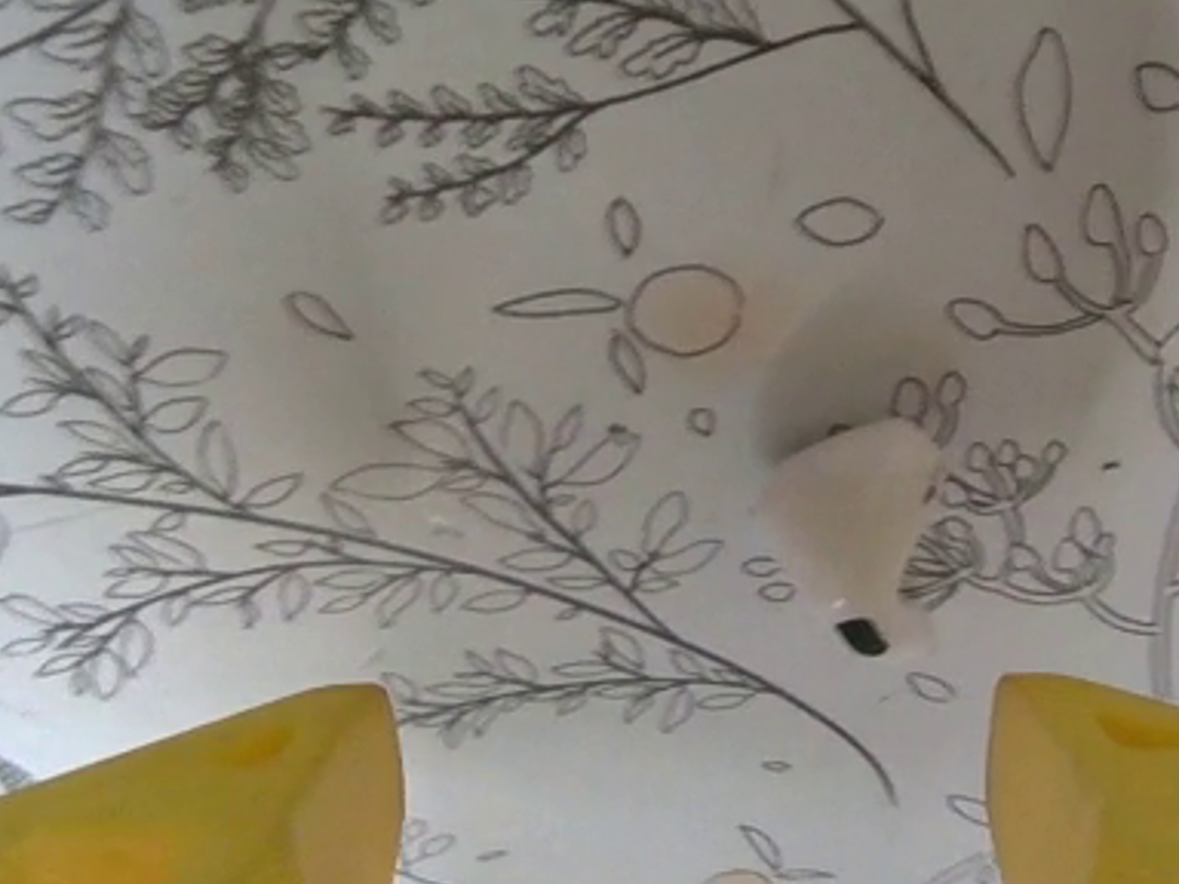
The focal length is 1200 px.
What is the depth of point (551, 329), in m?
0.094
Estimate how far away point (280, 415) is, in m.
0.095
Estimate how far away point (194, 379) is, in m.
0.092
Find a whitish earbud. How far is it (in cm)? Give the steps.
Pixel: (845, 507)
Edge pixels: (776, 529), (916, 539)
Apparent size = √((916 − 776)² + (539 − 529)²) = 140 px
Real size ≈ 1.3 cm
Depth = focal length × real size ÷ apparent size = 1200 × 1.3 ÷ 140 = 11.1 cm
